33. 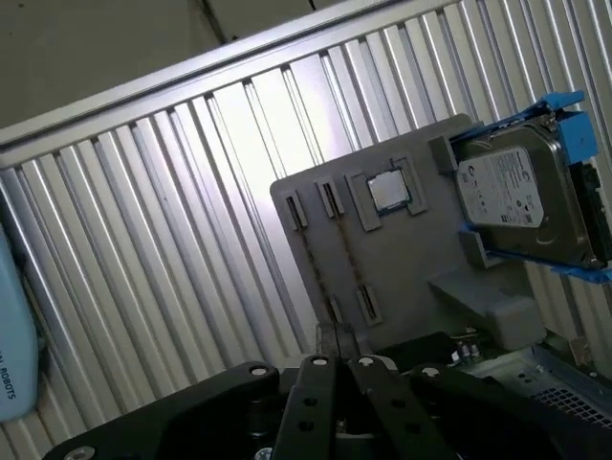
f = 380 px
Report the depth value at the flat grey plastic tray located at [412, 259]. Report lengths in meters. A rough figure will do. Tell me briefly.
0.37 metres.

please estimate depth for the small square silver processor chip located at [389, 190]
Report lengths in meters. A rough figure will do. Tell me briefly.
Estimated at 0.35 metres.

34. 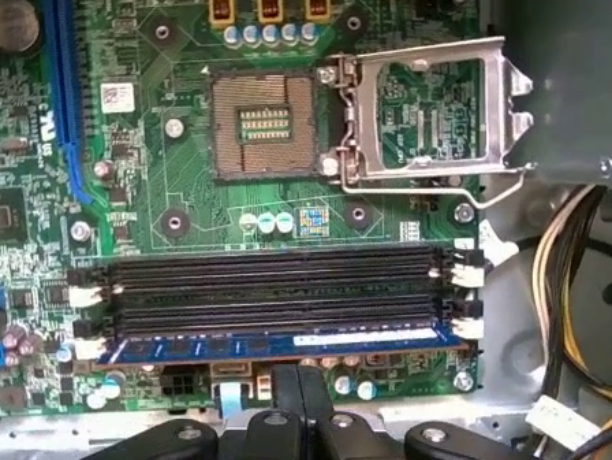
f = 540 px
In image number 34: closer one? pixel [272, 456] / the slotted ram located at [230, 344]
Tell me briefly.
The closer one is pixel [272, 456].

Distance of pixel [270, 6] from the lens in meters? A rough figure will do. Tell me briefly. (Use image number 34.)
Roughly 0.21 metres.

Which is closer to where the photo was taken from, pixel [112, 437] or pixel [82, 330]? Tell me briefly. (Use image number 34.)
Pixel [82, 330], I think.

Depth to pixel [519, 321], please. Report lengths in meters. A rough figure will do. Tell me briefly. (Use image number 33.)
Its depth is about 0.24 metres.

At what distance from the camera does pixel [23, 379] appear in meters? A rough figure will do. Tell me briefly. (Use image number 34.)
0.22 metres from the camera.

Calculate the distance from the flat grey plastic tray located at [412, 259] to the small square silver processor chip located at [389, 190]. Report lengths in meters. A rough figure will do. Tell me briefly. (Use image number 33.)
0.07 metres

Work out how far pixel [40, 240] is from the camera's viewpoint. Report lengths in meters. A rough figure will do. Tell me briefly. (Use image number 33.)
Looks like 0.37 metres.

